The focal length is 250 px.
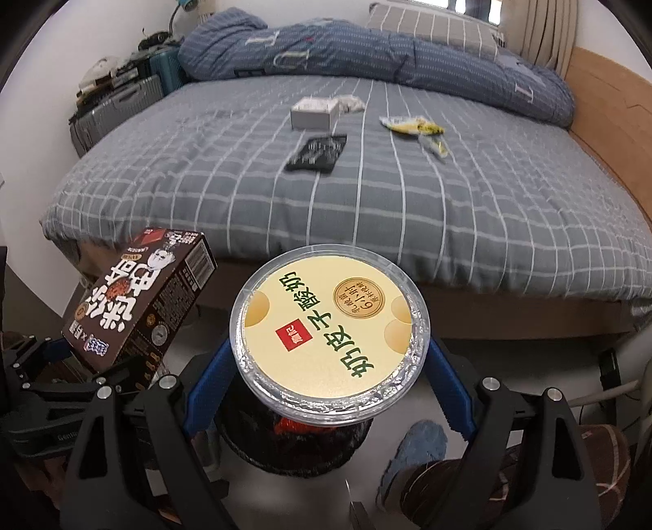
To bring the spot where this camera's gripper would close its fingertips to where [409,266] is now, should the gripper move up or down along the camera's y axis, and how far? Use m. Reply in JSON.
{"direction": "up", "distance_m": 0.036}

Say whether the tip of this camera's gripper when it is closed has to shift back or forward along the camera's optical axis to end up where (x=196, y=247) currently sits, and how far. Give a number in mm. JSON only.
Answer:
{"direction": "forward", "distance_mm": 63}

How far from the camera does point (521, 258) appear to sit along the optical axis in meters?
0.248

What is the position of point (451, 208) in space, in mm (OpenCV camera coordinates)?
(136, -65, 259)

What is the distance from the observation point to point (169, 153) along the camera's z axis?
0.352 meters

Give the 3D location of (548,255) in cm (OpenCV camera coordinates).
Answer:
(29.0, -1.4, 24.3)

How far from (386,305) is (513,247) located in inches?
9.72

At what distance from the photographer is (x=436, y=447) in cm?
45.9

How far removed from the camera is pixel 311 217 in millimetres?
262

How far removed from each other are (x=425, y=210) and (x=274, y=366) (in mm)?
229

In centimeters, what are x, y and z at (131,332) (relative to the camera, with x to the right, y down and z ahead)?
(-13.7, 4.5, 12.7)

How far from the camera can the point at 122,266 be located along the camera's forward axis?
170 millimetres

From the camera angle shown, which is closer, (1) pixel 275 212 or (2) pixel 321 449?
(1) pixel 275 212

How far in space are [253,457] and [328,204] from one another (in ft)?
1.307

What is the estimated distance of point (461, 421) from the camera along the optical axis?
0.197 feet

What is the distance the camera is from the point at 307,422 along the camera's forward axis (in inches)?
3.12

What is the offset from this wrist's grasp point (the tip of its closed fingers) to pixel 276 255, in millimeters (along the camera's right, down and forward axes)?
(-65, -48, 153)

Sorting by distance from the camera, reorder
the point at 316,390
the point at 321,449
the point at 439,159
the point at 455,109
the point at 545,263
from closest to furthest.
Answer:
the point at 316,390 → the point at 545,263 → the point at 439,159 → the point at 321,449 → the point at 455,109

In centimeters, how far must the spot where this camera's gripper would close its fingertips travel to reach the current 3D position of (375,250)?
14.6

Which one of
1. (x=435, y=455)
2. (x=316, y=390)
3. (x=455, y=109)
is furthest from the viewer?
(x=455, y=109)

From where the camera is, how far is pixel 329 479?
461 millimetres

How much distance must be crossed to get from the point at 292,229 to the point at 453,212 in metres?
0.183

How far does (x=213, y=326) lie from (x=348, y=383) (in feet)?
2.437

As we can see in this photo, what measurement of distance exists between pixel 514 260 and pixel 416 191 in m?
0.150

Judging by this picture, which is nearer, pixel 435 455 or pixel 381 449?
pixel 435 455

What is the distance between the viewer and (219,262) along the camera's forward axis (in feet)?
1.104

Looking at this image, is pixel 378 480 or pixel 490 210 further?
pixel 378 480
